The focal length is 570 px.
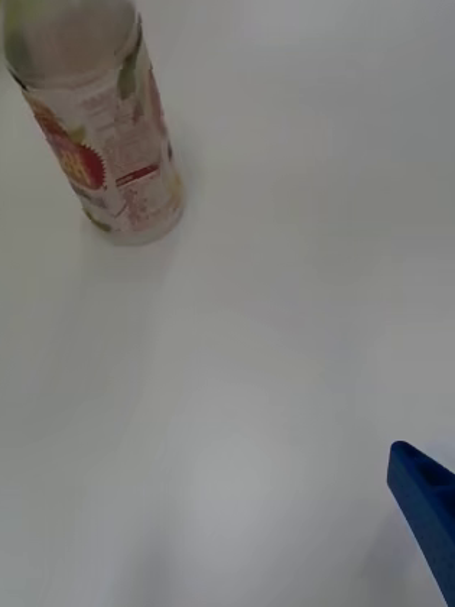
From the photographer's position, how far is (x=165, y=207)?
1.175 feet

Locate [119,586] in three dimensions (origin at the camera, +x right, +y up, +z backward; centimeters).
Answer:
(-5.7, -14.9, -29.3)

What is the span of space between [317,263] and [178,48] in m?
0.22

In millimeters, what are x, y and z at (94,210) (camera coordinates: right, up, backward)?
(-82, 57, -345)

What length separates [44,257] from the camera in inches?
14.94

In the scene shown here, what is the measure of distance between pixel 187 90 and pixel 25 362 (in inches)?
9.32

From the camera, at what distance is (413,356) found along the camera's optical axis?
333 millimetres

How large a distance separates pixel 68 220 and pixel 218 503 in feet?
0.70

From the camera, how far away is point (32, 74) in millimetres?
248

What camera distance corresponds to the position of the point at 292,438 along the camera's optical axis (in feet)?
1.04

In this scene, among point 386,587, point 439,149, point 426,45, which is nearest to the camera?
point 386,587

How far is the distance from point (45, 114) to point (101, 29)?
5.4 cm

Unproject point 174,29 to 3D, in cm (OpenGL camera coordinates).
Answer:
(-4.4, 22.4, -46.1)

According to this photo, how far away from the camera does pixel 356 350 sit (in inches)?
13.26

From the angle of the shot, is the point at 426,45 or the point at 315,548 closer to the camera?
the point at 315,548

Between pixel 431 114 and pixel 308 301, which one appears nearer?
pixel 308 301

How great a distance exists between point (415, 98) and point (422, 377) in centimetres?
20.4

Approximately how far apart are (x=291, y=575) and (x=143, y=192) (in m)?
0.23

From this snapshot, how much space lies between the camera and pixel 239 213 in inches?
15.00

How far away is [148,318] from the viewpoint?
35.5 centimetres

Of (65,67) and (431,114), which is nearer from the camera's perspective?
(65,67)

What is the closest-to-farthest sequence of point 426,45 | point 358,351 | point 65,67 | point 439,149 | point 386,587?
point 65,67 < point 386,587 < point 358,351 < point 439,149 < point 426,45

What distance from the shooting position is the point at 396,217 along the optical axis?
37.1 cm
